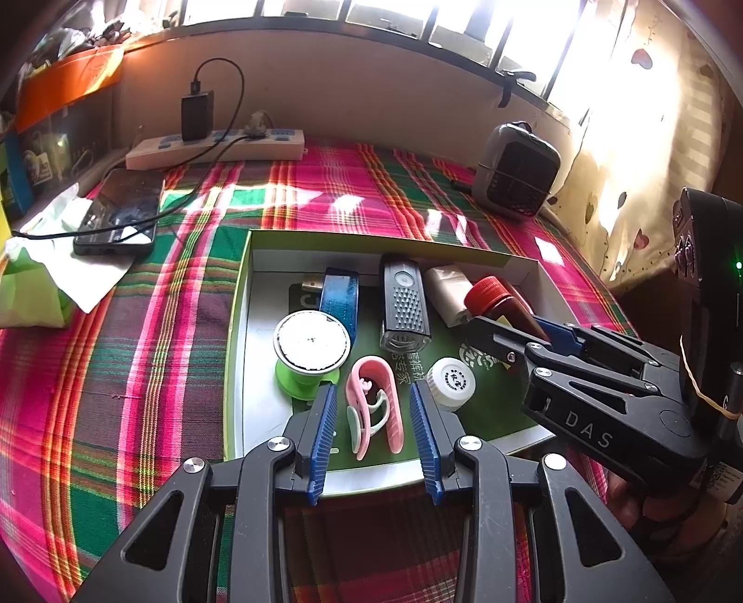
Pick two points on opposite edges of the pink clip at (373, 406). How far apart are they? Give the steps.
Real span: about 2.4 cm
Edges: (347, 410), (398, 403)
Span in pixels = sqrt((398 - 347)^2 + (410 - 403)^2) = 51 px
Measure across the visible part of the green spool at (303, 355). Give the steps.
Real span: about 3.0 cm
Edges: (277, 355), (348, 355)
Span in pixels = 348 - 277 = 71 px
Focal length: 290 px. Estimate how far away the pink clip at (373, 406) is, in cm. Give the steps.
Depth = focal length * real span / span in pixels = 290 * 2.4 / 51 = 13.6 cm
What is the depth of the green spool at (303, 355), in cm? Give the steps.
Depth = focal length * real span / span in pixels = 290 * 3.0 / 71 = 12.3 cm
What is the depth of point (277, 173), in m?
0.290
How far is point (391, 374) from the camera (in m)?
0.140
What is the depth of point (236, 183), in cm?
26.0
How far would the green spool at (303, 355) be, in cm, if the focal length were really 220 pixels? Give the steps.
Depth = focal length * real span / span in pixels = 220 * 3.0 / 71 = 9.3 cm
